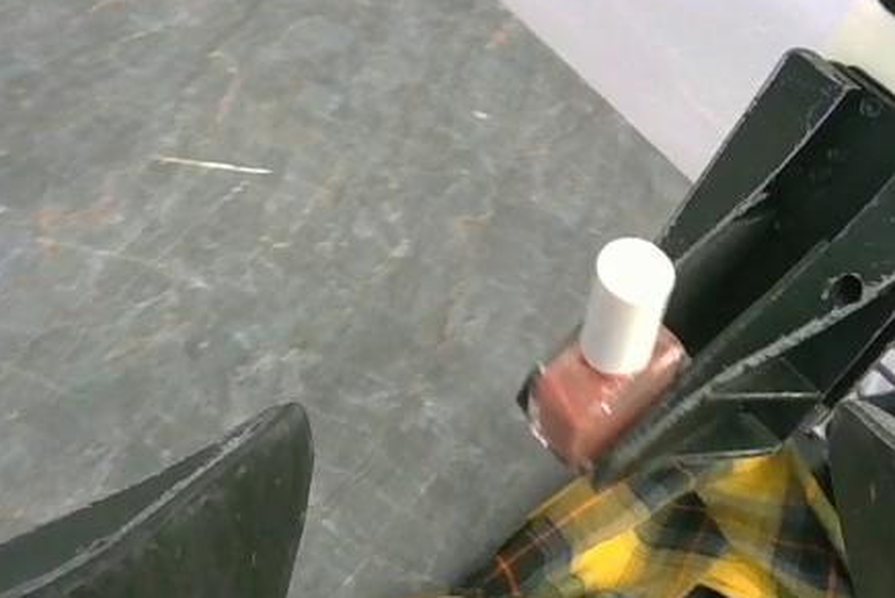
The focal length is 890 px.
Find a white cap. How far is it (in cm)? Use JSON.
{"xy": [631, 268], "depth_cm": 18.0}
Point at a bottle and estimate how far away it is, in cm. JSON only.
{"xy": [608, 375], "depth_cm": 20.1}
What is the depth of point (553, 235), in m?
0.676
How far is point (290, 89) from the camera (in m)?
0.611
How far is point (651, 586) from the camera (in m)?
0.499
